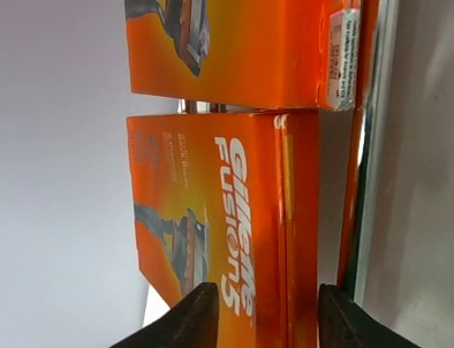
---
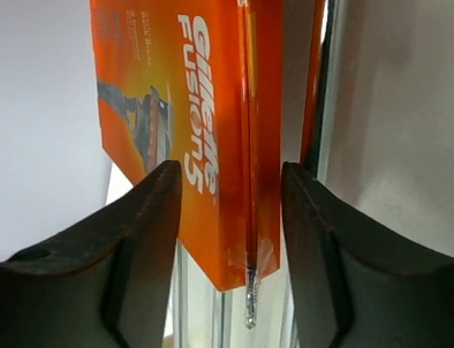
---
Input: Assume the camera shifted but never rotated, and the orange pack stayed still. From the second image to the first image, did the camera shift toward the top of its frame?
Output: Yes.
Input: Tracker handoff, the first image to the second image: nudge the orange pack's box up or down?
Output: Up.
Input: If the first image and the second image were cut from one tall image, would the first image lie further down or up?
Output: Up.
